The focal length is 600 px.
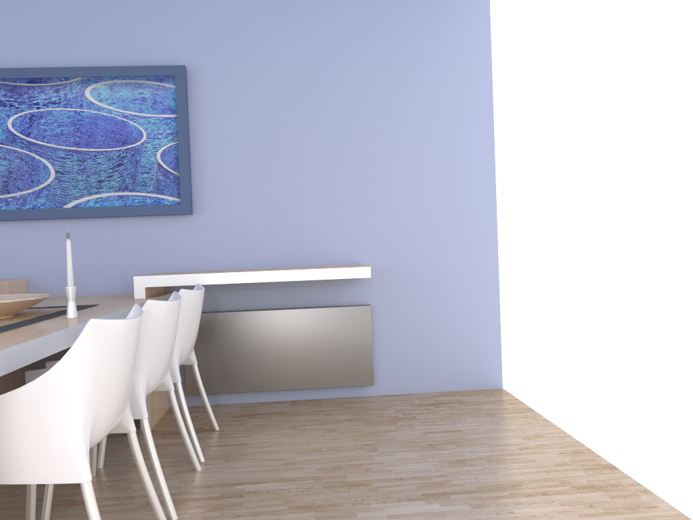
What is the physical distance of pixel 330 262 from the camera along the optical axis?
12.5 ft

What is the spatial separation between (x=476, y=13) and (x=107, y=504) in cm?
343

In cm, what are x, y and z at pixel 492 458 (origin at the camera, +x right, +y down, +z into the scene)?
(64, 87, 265)

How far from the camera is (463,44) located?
3837mm

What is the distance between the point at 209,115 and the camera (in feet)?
12.2

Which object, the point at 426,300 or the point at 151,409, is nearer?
the point at 151,409

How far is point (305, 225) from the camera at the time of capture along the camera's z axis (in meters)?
3.78

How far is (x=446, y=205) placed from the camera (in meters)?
3.84

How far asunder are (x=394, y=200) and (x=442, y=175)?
349 mm

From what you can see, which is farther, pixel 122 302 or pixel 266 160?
pixel 266 160

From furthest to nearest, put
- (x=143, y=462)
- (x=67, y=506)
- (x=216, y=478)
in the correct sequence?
(x=216, y=478), (x=67, y=506), (x=143, y=462)

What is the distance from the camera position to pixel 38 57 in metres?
3.64

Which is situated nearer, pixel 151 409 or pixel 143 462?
pixel 143 462

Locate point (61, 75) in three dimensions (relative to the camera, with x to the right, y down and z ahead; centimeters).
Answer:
(-170, -110, 359)

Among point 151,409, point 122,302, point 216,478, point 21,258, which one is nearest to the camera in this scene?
point 216,478

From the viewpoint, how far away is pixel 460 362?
152 inches

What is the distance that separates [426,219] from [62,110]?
2.31 m

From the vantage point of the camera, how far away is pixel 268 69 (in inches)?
148

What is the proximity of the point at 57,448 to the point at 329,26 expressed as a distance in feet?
9.91

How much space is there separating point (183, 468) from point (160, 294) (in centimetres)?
122

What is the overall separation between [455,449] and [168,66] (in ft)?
8.94

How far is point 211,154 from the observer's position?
12.2 ft

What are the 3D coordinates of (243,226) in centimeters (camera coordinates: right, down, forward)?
(-65, -21, 375)
